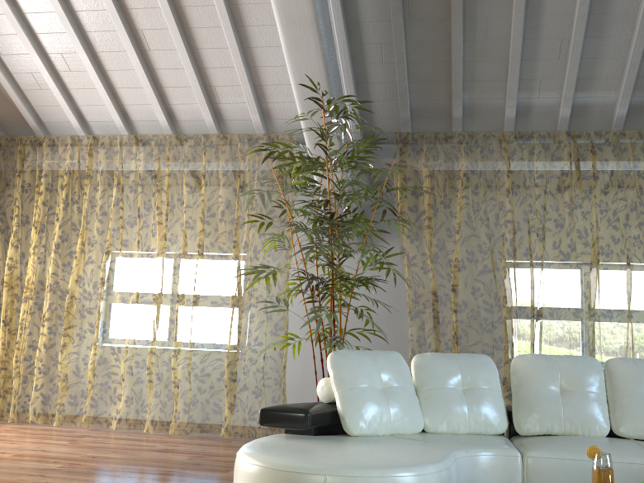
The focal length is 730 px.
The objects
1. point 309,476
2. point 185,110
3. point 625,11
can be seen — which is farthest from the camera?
point 185,110

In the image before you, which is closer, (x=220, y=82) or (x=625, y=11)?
(x=625, y=11)

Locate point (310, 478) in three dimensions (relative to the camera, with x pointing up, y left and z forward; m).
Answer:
(-0.87, 0.04, 2.71)

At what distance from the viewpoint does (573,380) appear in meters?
3.81

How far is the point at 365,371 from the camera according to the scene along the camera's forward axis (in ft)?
12.0

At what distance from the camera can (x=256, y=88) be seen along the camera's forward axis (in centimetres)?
609

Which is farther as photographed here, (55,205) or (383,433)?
(55,205)

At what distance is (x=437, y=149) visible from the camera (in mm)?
12344

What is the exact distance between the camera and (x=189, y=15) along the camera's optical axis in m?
5.52

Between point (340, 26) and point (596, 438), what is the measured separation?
131 inches

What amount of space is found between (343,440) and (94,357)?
19320mm

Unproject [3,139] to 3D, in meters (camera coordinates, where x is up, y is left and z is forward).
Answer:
(2.22, 6.88, 15.87)

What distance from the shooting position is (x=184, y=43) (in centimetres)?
569

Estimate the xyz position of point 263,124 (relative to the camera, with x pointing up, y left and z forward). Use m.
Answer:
(1.03, 0.51, 6.39)

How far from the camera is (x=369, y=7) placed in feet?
17.2

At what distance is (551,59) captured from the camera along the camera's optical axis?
5.44m

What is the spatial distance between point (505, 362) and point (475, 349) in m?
4.42

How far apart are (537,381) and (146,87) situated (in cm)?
403

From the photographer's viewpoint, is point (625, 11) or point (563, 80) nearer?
point (625, 11)

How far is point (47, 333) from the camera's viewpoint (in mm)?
15089

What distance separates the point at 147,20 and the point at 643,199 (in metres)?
8.23

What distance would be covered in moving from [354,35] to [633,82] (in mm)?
2131

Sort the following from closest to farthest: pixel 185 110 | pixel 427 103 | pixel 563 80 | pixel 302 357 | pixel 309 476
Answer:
pixel 309 476 < pixel 563 80 < pixel 427 103 < pixel 185 110 < pixel 302 357
